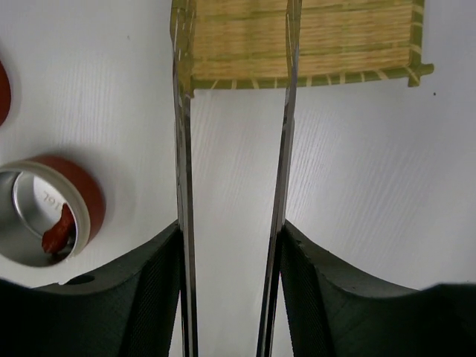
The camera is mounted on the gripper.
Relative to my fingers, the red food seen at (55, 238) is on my left.
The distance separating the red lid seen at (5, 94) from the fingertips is thirty centimetres.
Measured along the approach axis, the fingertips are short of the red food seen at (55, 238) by eight centimetres.
